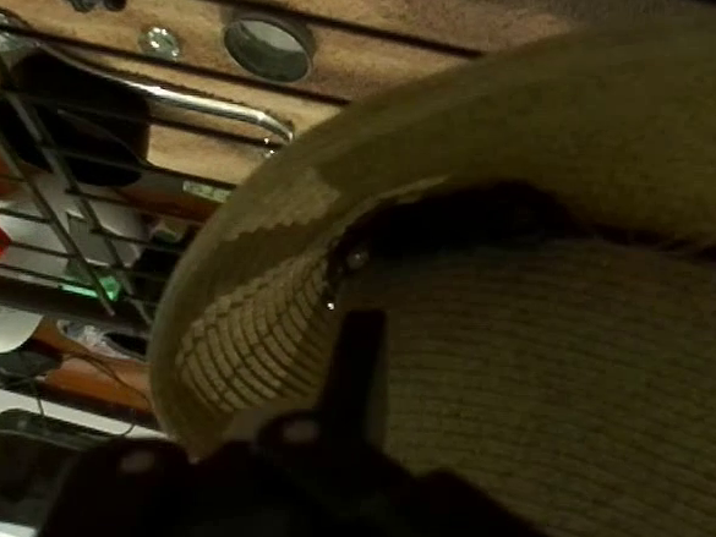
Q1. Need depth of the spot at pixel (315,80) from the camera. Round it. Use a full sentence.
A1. The camera is separated from the spot at pixel (315,80) by 46 centimeters.

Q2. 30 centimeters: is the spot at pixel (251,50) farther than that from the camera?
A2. Yes.

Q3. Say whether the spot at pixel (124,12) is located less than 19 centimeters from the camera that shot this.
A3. No.

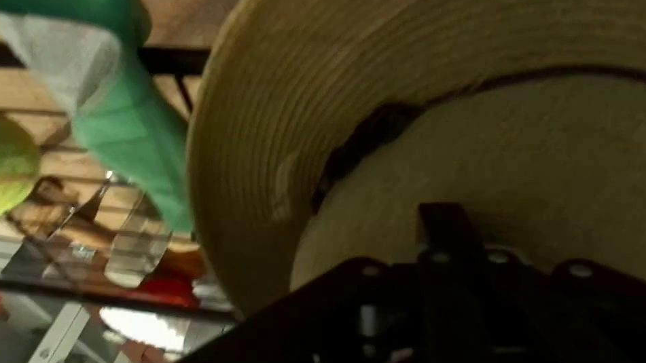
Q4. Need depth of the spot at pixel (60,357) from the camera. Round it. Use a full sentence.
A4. The camera is separated from the spot at pixel (60,357) by 241 centimeters.

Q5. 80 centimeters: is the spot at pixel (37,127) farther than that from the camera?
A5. No.

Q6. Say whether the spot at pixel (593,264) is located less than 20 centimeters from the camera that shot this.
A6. Yes.

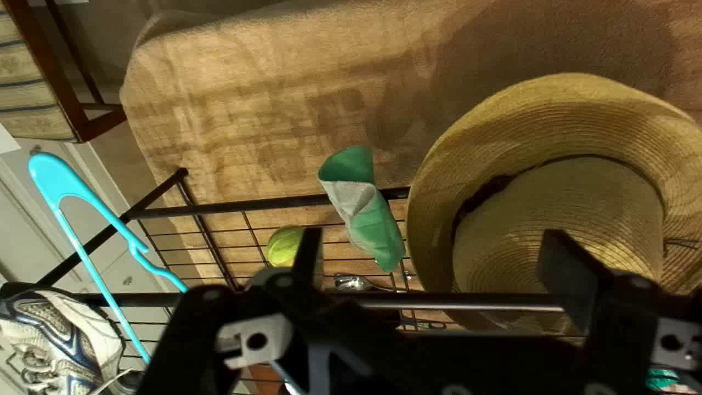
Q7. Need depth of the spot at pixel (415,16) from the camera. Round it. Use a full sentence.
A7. The camera is separated from the spot at pixel (415,16) by 50 centimeters.

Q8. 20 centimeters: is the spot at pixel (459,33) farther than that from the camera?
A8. Yes.

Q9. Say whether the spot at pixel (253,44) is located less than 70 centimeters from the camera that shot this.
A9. Yes.

